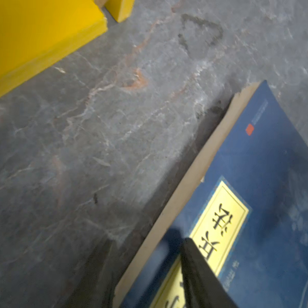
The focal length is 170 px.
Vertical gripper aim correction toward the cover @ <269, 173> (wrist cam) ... up
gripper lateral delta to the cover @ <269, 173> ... 0.09 m right
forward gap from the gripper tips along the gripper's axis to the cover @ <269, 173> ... 0.04 m
